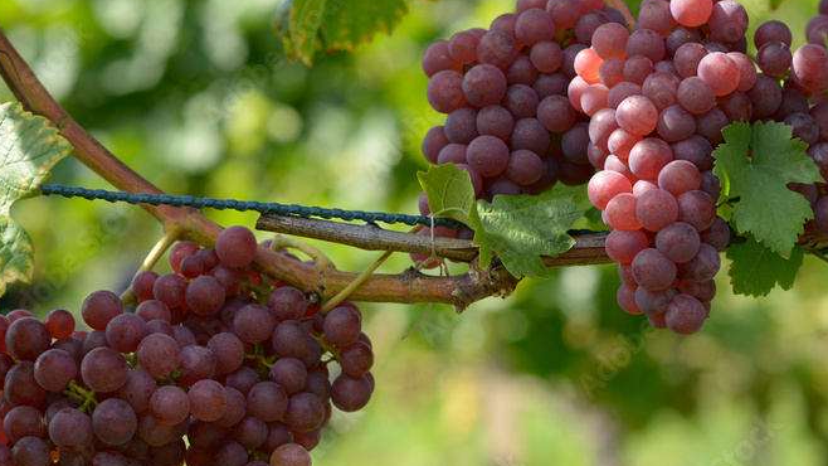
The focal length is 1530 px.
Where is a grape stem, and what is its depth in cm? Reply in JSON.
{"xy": [152, 260], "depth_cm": 51.5}
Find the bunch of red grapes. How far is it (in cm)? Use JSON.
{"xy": [636, 122], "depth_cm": 49.0}
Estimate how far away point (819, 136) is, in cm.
51.4
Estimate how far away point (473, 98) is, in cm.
53.5
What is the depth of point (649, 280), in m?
0.478
